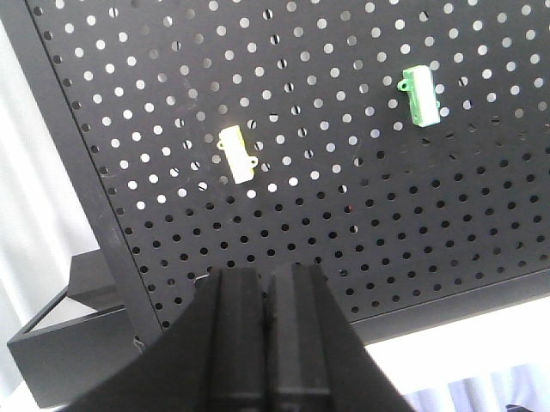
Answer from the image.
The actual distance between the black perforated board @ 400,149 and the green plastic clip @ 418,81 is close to 4.7 cm.
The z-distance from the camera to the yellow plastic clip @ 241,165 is 27.6 cm.
